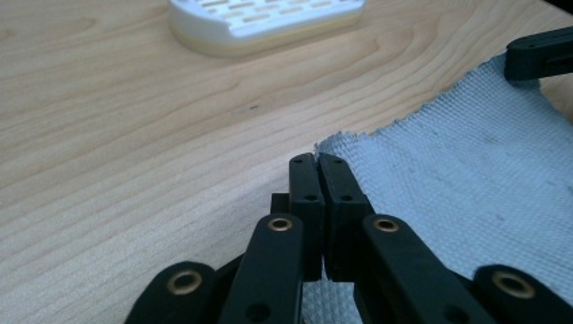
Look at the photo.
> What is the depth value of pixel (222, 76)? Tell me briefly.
Roughly 0.181 m from the viewpoint.
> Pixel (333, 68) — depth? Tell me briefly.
Approximately 0.208 m.
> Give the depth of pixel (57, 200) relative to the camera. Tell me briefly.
Around 0.118 m.
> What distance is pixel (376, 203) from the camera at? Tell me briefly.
Maybe 0.136 m.
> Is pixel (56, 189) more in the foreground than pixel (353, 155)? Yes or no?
Yes
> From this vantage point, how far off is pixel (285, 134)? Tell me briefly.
Looks like 0.163 m.
